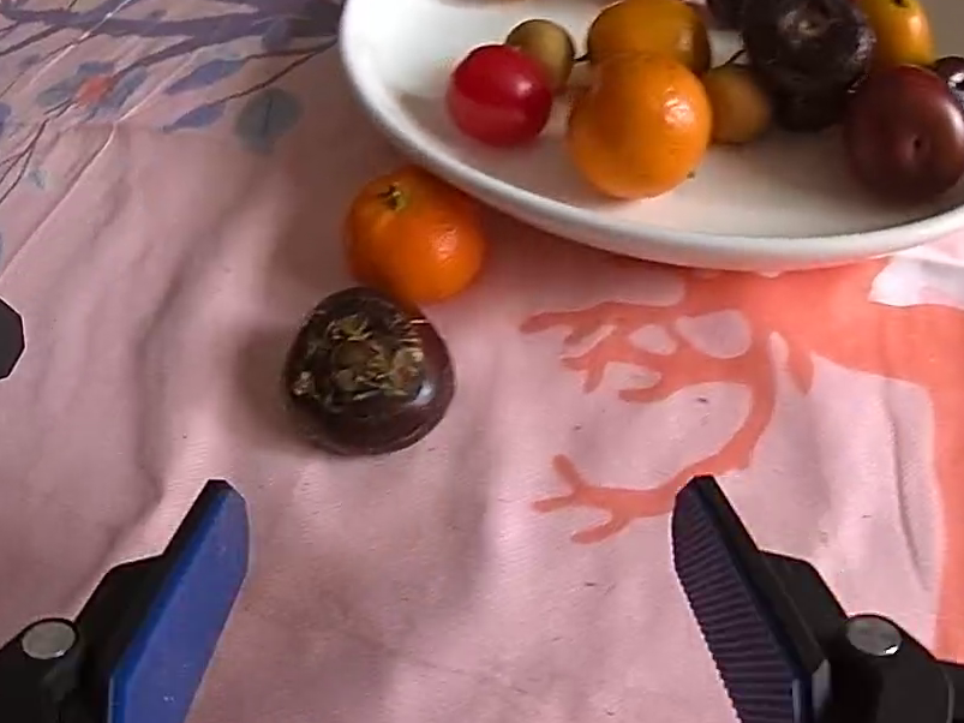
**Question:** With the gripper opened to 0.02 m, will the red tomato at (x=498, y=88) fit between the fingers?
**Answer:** nope

